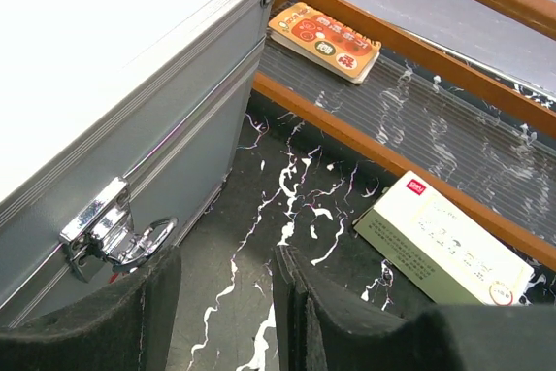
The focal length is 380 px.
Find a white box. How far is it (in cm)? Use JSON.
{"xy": [427, 238], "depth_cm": 26.1}
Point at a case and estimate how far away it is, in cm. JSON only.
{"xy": [93, 90], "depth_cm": 10.8}
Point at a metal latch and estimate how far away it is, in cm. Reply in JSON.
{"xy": [100, 238], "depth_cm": 12.3}
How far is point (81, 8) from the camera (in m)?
0.124
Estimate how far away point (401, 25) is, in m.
0.471
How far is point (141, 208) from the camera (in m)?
0.161
